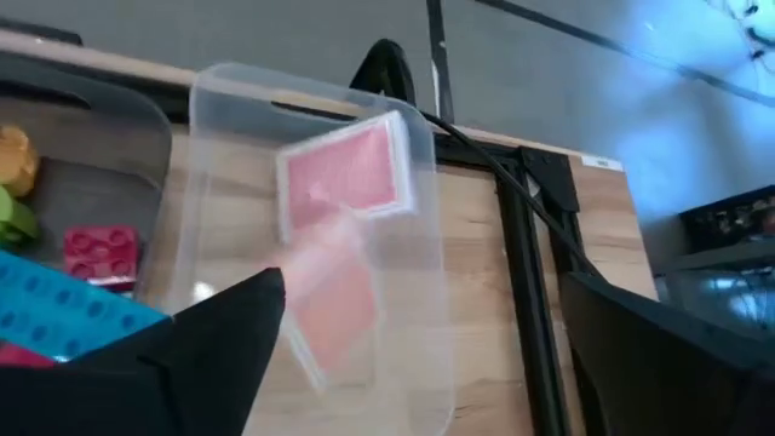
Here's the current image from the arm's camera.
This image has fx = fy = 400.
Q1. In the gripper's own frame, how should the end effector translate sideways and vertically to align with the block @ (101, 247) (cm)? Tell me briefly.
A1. You'd move 16 centimeters to the left and 3 centimeters down.

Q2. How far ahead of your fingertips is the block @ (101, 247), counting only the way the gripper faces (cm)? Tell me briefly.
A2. The block @ (101, 247) is 10 centimeters ahead.

